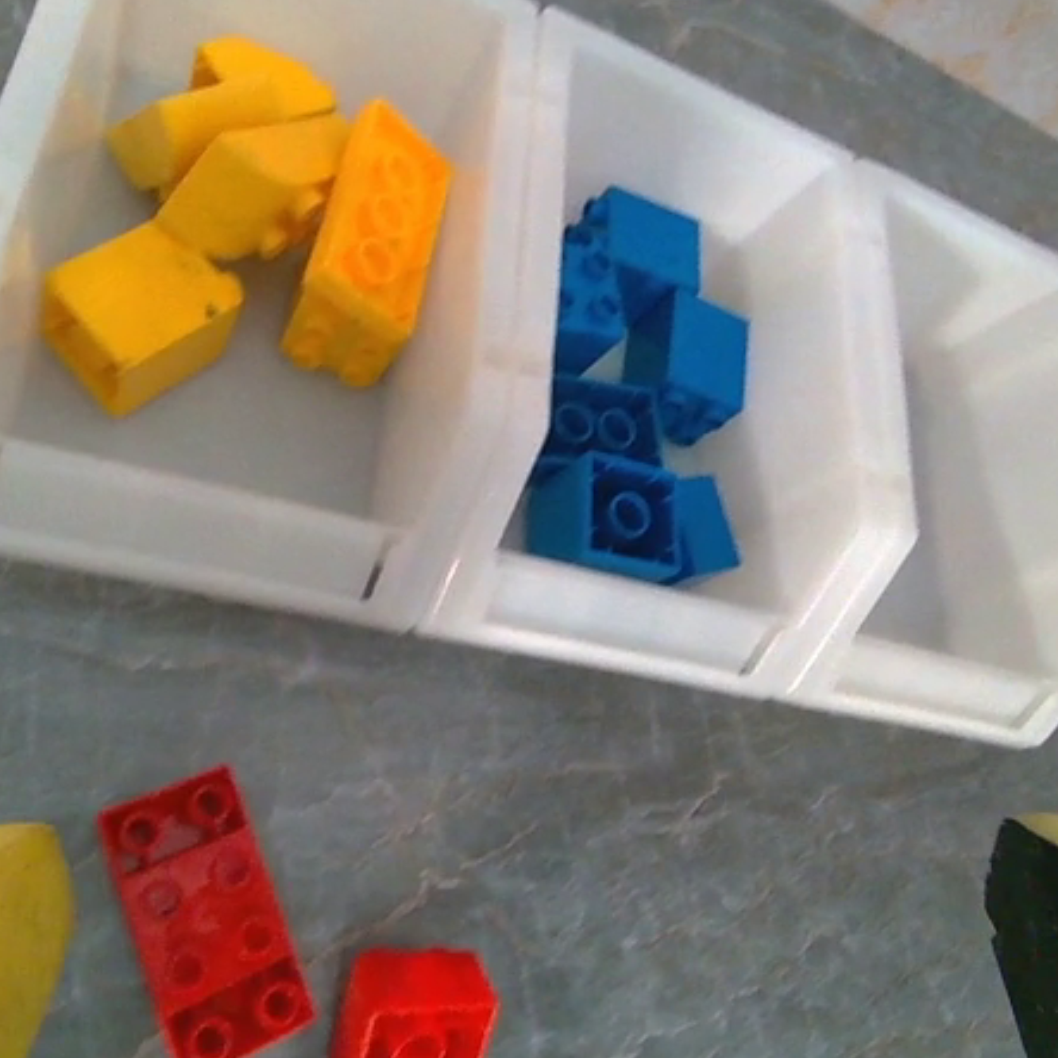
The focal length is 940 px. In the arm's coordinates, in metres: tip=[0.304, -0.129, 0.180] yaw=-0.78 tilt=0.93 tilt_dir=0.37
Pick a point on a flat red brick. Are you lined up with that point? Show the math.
Flat red brick: pixel (208, 913)
Spot straight below the gripper: (226, 878)
Offset right in the image ≈ -0.003 m
Offset up in the image ≈ -0.007 m
Image right, in the arm's axes = (cos(yaw), sin(yaw)) = (cos(-0.78), sin(-0.78)) = (0.711, -0.703)
Image up, in the arm's axes = (-sin(yaw), cos(yaw)) = (0.703, 0.711)
Move = offset right · image right + offset up · image up = -0.003 · (0.711, -0.703) + (-0.007) · (0.703, 0.711) = (-0.007, -0.003) m
Goal = tip + move = (0.304, -0.129) + (-0.007, -0.003) = (0.297, -0.132) m
Distance to move = √((-0.007)² + (-0.003)²) = 0.008 m
Lined up (within 0.02 m)? 0.008 < 0.02, so yes
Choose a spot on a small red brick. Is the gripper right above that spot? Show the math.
Small red brick: pixel (408, 1023)
Spot straight below the gripper: (226, 878)
Offset right in the image ≈ 0.044 m
Offset up in the image ≈ -0.031 m
Image right, in the arm's axes = (cos(yaw), sin(yaw)) = (cos(-0.78), sin(-0.78)) = (0.711, -0.703)
Image up, in the arm's axes = (-sin(yaw), cos(yaw)) = (0.703, 0.711)
Move = offset right · image right + offset up · image up = 0.044 · (0.711, -0.703) + (-0.031) · (0.703, 0.711) = (0.009, -0.053) m
Goal = tip + move = (0.304, -0.129) + (0.009, -0.053) = (0.313, -0.182) m
Distance to move = √(0.009² + (-0.053)²) = 0.054 m
Lined up (within 0.02 m)? 0.054 ≥ 0.02, so no
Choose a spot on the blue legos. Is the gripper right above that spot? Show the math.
Blue legos: pixel (630, 403)
Spot straight below the gripper: (226, 878)
Offset right in the image ≈ 0.118 m
Offset up in the image ≈ 0.149 m
Image right, in the arm's axes = (cos(yaw), sin(yaw)) = (cos(-0.78), sin(-0.78)) = (0.711, -0.703)
Image up, in the arm's axes = (-sin(yaw), cos(yaw)) = (0.703, 0.711)
Move = offset right · image right + offset up · image up = 0.118 · (0.711, -0.703) + 0.149 · (0.703, 0.711) = (0.189, 0.023) m
Goal = tip + move = (0.304, -0.129) + (0.189, 0.023) = (0.493, -0.106) m
Distance to move = √(0.189² + 0.023²) = 0.190 m
Lined up (within 0.02 m)? 0.190 ≥ 0.02, so no
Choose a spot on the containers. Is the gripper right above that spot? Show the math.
Containers: pixel (191, 508)
Spot straight below the gripper: (226, 878)
Offset right in the image ≈ -0.020 m
Offset up in the image ≈ 0.081 m
Image right, in the arm's axes = (cos(yaw), sin(yaw)) = (cos(-0.78), sin(-0.78)) = (0.711, -0.703)
Image up, in the arm's axes = (-sin(yaw), cos(yaw)) = (0.703, 0.711)
Move = offset right · image right + offset up · image up = -0.020 · (0.711, -0.703) + 0.081 · (0.703, 0.711) = (0.043, 0.072) m
Goal = tip + move = (0.304, -0.129) + (0.043, 0.072) = (0.347, -0.057) m
Distance to move = √(0.043² + 0.072²) = 0.084 m
Lined up (within 0.02 m)? 0.084 ≥ 0.02, so no
